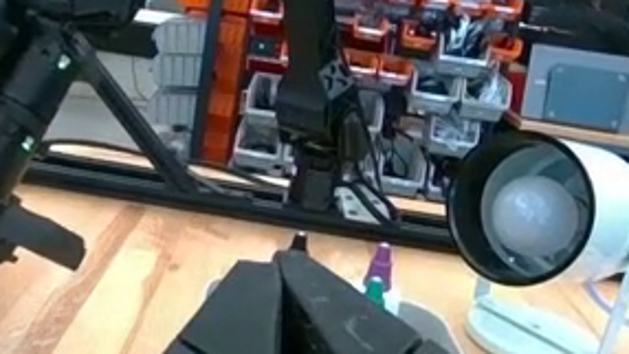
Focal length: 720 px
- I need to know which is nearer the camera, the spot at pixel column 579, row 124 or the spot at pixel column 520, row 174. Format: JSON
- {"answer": "spot at pixel column 520, row 174"}
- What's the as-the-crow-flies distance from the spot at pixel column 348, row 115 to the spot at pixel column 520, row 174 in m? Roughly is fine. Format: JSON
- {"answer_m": 0.24}
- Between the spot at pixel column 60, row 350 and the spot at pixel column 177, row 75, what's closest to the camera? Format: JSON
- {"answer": "spot at pixel column 60, row 350"}
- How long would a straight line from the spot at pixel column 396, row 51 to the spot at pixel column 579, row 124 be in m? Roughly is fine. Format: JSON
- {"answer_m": 0.60}
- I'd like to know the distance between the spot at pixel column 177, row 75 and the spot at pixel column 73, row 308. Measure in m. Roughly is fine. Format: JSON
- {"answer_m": 2.37}
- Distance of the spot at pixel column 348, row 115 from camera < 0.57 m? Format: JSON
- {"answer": false}
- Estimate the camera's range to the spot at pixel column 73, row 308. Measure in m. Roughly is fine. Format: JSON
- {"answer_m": 0.51}
